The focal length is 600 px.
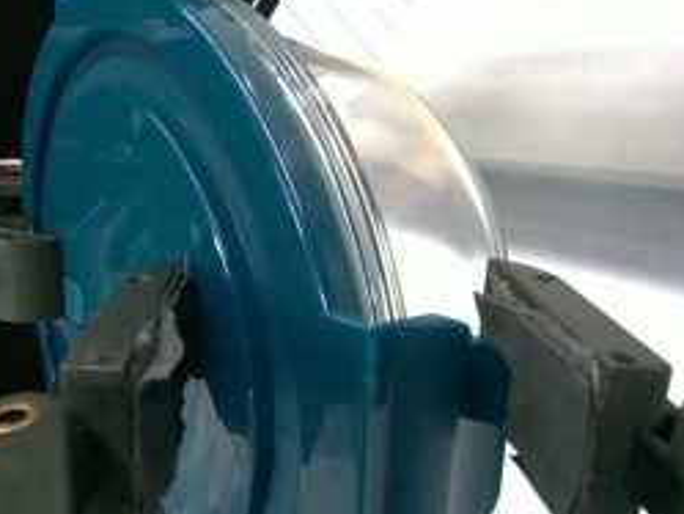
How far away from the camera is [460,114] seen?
0.345m

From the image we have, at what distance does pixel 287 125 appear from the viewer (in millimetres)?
77

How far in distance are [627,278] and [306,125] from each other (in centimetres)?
22.4

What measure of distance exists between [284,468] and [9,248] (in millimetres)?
106

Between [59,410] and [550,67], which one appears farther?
[550,67]

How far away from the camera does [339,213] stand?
76mm

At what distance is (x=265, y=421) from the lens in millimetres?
81

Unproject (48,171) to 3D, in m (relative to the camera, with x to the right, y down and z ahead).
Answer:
(-0.081, -0.024, 0.158)

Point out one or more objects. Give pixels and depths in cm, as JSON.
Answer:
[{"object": "container", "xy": [182, 218], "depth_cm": 9.2}]

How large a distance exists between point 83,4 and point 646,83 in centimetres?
25.5

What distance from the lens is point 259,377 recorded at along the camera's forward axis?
8.0 centimetres

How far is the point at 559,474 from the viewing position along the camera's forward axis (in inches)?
2.91

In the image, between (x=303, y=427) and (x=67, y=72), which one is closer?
(x=303, y=427)

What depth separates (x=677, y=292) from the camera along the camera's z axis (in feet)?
0.818

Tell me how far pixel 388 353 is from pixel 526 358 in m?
0.024

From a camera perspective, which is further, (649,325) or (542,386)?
(649,325)

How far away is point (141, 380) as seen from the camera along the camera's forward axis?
0.067 metres

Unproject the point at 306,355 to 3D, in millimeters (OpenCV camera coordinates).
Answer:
(-5, 12, 74)
